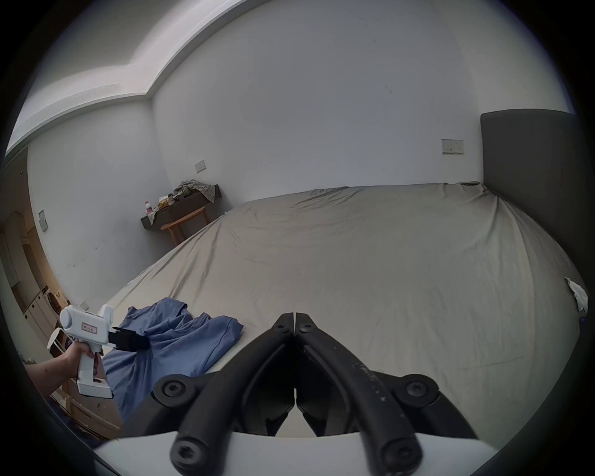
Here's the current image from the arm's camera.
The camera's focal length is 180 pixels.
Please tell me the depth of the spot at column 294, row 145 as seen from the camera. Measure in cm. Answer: The spot at column 294, row 145 sits about 117.5 cm away.
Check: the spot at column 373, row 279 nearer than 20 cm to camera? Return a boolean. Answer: false
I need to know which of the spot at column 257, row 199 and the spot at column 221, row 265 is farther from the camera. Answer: My answer is the spot at column 257, row 199.
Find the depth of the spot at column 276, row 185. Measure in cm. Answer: It's about 140.4 cm away.
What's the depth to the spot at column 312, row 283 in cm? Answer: Roughly 43.0 cm.
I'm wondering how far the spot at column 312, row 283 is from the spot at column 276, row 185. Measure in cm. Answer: My estimate is 113.7 cm.
